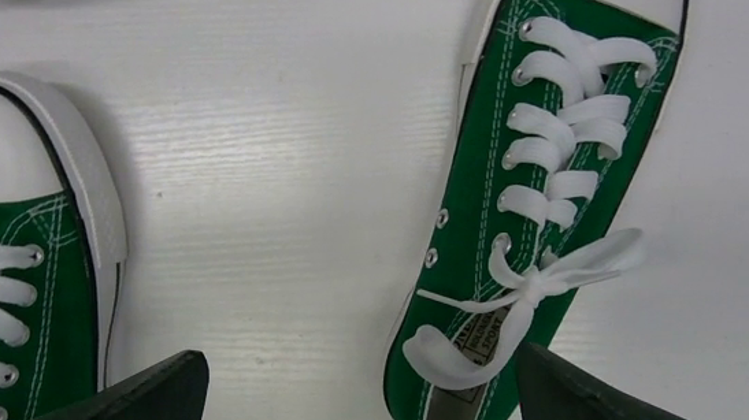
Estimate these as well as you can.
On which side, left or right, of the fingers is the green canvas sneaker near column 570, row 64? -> Right
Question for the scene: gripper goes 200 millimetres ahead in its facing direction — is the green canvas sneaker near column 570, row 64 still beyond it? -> No
